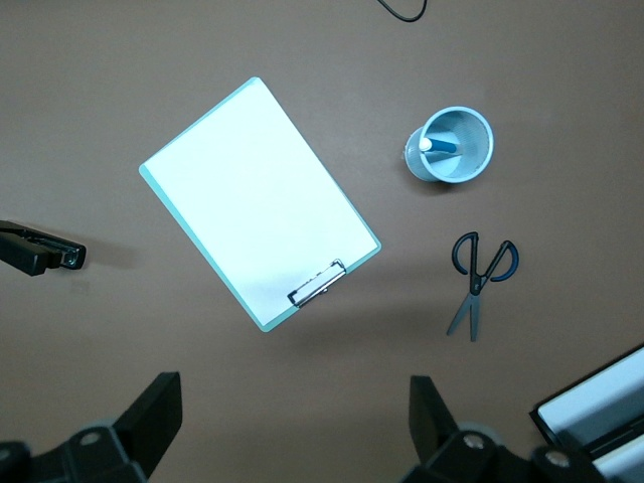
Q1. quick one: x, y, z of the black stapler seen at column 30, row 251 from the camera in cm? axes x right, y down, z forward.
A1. -37.9, 1.0, 49.7

